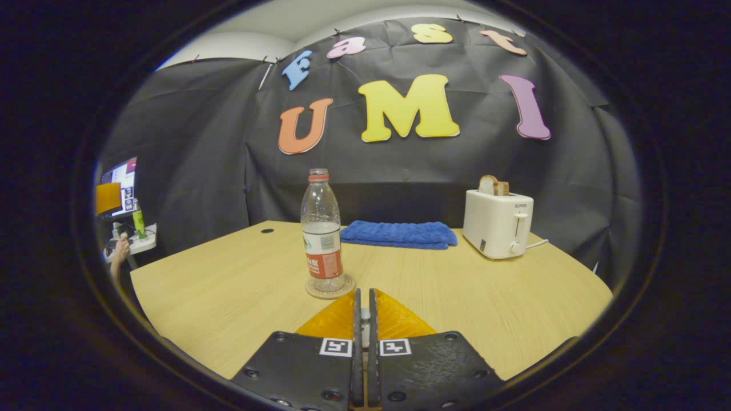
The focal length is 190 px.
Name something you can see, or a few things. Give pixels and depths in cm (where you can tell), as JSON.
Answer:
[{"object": "light wooden table", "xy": [228, 285], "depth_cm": 30.1}, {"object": "folded blue cloth", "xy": [400, 234], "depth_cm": 57.7}, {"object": "clear plastic water bottle", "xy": [321, 228]}, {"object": "round pale coaster", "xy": [330, 289], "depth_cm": 30.9}, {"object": "white two-slot toaster", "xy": [498, 224], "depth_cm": 34.8}]

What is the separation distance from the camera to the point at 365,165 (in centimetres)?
68.5

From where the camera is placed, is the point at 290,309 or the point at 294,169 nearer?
the point at 290,309

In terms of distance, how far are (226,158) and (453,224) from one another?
1110 millimetres

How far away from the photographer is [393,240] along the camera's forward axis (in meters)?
0.545

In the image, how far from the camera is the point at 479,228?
43.6cm

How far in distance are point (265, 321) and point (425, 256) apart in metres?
0.383

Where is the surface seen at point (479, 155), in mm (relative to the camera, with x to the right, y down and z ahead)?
(390, -253, 504)

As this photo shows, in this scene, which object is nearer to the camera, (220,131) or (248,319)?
(248,319)

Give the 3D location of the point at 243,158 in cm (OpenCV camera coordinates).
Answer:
(-65.4, -39.5, 82.6)

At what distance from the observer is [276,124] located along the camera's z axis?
77.0cm

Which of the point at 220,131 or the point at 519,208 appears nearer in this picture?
the point at 519,208

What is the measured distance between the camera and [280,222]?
86.5 cm

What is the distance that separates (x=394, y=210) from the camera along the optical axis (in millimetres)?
707

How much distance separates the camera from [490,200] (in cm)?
36.5

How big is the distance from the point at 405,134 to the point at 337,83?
1.473 ft

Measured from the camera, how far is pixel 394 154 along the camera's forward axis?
2.076ft

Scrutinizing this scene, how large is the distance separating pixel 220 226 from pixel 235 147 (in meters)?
0.483
